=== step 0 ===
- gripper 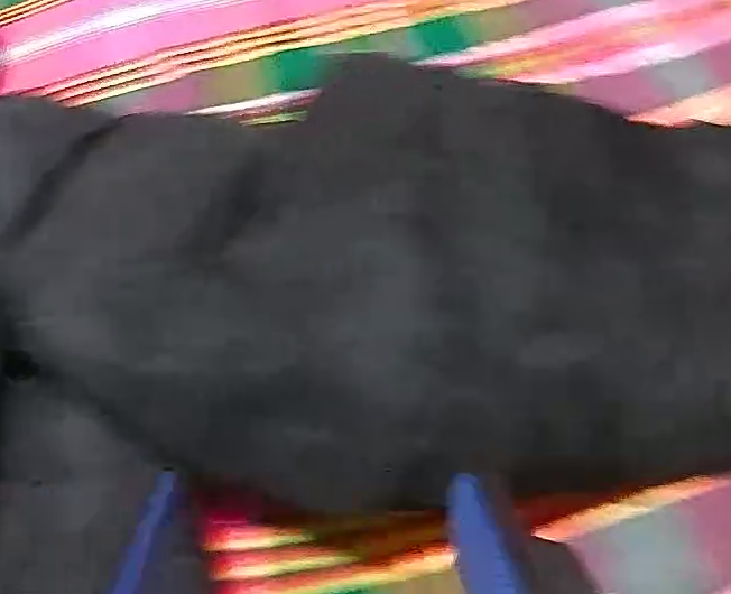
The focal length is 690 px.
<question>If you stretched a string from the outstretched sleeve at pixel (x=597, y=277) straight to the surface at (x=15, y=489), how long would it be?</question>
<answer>Roughly 202 mm.</answer>
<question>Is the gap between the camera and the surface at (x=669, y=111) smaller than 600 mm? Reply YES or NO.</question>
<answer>YES.</answer>
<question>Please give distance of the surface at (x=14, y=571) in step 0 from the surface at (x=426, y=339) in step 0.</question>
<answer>Roughly 144 mm.</answer>
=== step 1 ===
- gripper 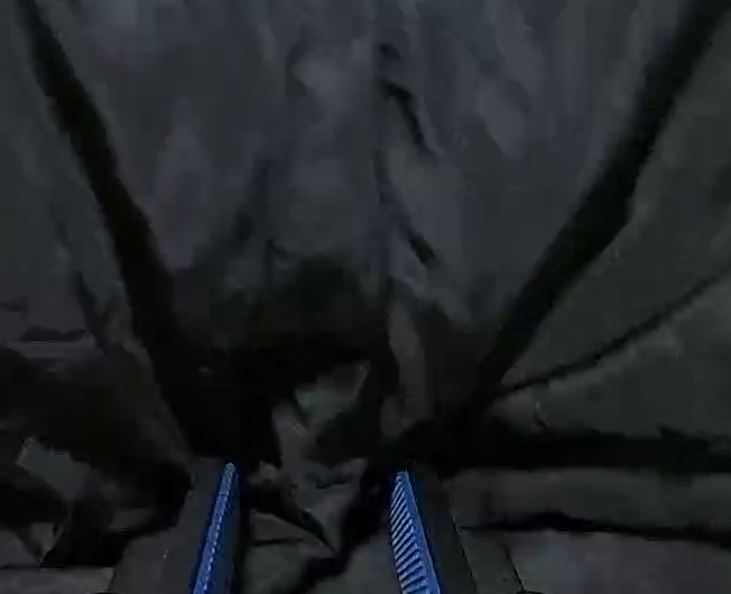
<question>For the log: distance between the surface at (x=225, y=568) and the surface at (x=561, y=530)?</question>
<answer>Roughly 57 mm.</answer>
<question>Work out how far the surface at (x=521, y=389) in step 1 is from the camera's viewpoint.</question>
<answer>Roughly 109 mm.</answer>
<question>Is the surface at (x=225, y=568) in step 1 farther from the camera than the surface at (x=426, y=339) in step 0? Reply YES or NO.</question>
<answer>NO.</answer>
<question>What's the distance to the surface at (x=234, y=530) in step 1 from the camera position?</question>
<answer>Roughly 98 mm.</answer>
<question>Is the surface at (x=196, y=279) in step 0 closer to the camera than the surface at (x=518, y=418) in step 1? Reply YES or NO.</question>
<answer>NO.</answer>
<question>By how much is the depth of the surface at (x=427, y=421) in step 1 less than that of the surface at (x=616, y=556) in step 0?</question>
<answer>87 mm.</answer>
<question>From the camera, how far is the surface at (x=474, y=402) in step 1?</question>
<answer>Roughly 109 mm.</answer>
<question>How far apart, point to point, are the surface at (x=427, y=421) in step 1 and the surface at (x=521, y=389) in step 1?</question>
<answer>Roughly 16 mm.</answer>
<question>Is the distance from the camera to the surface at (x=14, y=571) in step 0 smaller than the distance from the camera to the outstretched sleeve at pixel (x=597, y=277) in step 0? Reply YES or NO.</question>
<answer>YES.</answer>
